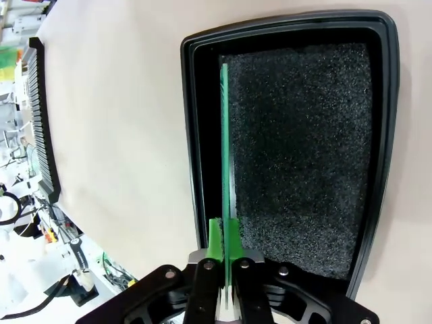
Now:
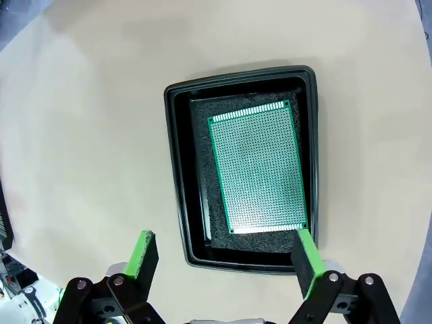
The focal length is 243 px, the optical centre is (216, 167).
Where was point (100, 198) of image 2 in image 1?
[128, 164]
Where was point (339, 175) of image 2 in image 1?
[419, 185]
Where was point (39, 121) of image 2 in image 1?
[77, 79]
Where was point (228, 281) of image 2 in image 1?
hidden
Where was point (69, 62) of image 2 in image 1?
[101, 16]
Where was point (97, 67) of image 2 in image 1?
[125, 19]
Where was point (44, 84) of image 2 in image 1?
[81, 41]
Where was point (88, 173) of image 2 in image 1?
[118, 136]
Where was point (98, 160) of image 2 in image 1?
[127, 123]
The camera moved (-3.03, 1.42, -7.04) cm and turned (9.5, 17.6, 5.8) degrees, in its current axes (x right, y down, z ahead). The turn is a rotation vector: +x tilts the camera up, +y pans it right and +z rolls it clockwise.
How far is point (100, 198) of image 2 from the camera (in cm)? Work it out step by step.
Match in image 1: (128, 164)
Lens distortion: too large to triangulate
Estimated depth ~ 32.1 cm
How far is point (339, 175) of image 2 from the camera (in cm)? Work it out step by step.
Match in image 1: (419, 185)
Lens distortion: too large to triangulate
Estimated depth ~ 21.1 cm
